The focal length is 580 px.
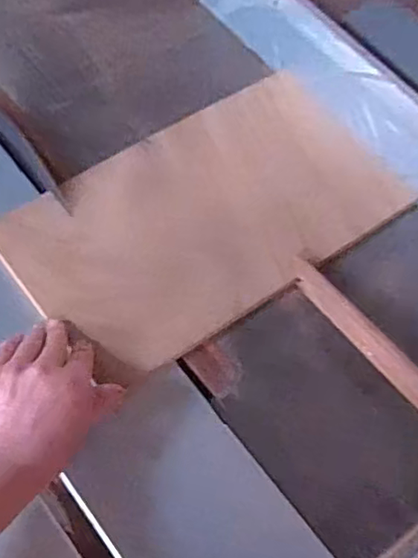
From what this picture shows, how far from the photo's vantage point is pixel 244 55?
0.726m

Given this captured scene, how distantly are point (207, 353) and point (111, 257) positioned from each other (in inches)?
5.00

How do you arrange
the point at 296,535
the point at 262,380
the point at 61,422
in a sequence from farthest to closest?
the point at 262,380, the point at 296,535, the point at 61,422

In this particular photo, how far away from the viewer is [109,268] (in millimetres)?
544

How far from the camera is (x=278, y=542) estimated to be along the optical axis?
0.441 meters

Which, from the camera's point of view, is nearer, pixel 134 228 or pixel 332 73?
pixel 134 228

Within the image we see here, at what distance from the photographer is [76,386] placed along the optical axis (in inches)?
16.11

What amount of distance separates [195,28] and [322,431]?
49.4cm

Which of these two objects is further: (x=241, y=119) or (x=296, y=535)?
(x=241, y=119)

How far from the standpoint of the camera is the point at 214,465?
46.6 centimetres

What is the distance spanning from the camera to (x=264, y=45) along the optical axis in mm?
720

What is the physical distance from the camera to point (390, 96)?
0.627 metres

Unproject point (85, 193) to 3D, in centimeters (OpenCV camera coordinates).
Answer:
(-12.2, -8.0, 58.2)

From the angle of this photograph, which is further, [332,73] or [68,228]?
[332,73]

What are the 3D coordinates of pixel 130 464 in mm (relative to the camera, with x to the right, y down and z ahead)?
(-63, 151, 452)

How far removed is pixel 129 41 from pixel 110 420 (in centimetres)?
45.7

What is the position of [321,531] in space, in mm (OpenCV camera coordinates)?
(90, 203, 457)

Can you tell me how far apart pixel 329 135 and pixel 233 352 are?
0.266 meters

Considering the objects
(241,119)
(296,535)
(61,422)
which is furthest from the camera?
(241,119)

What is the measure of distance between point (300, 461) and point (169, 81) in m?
0.436

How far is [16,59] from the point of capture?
0.674 metres

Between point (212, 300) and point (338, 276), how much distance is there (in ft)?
0.440

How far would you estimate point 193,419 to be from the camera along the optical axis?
48.3 cm
